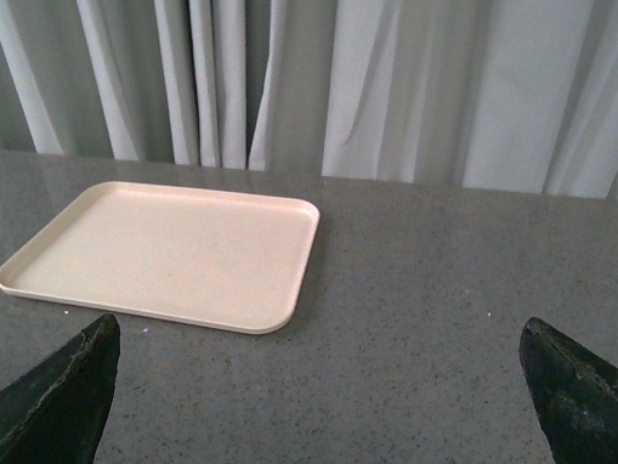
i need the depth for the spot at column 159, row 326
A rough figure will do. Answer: 43 cm.
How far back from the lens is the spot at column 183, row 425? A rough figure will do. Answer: 35 cm.
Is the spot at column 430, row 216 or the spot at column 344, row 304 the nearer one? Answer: The spot at column 344, row 304.
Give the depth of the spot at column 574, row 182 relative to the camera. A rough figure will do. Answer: 63 cm.
